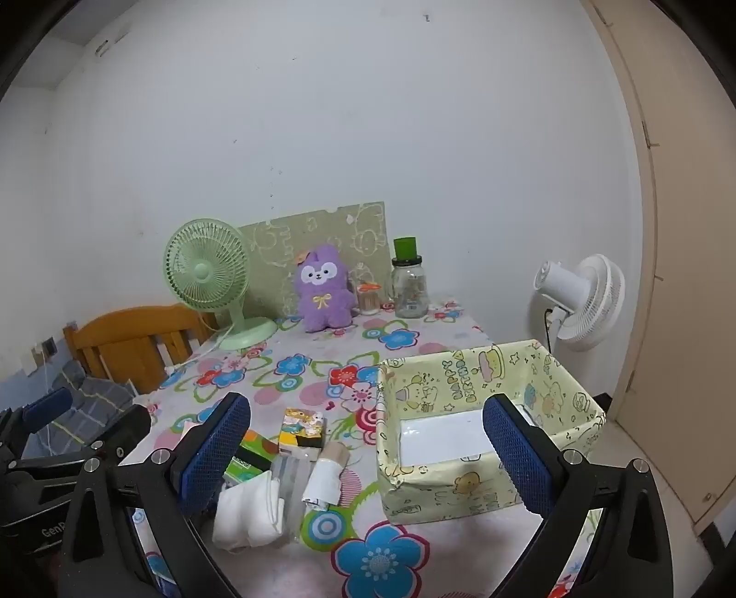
Please give distance of the purple plush toy at [324, 290] from the spot at pixel [536, 365].
(A) 12.9cm
(B) 25.4cm
(C) 50.0cm
(C)
Which one's further back, the green lid at [405, 248] or the white roll at [324, 479]?
(A) the white roll
(B) the green lid
(B)
The folded white cloth at [251, 511] nearer to the lens than the white fan at [580, 299]?
(A) No
(B) Yes
(B)
